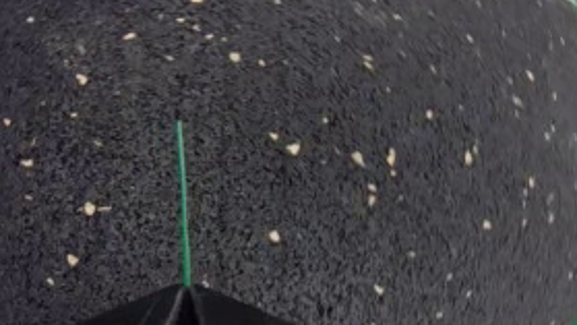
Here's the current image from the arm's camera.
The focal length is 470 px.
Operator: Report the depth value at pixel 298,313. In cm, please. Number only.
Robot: 19.0
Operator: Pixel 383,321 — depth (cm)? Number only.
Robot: 20.2
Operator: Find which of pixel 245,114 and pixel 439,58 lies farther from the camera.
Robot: pixel 439,58
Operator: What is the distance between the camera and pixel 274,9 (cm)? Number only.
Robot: 22.8
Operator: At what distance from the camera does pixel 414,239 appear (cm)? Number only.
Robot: 21.7
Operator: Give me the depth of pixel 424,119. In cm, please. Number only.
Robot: 23.8
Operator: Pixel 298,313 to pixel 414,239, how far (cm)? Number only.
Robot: 6.7
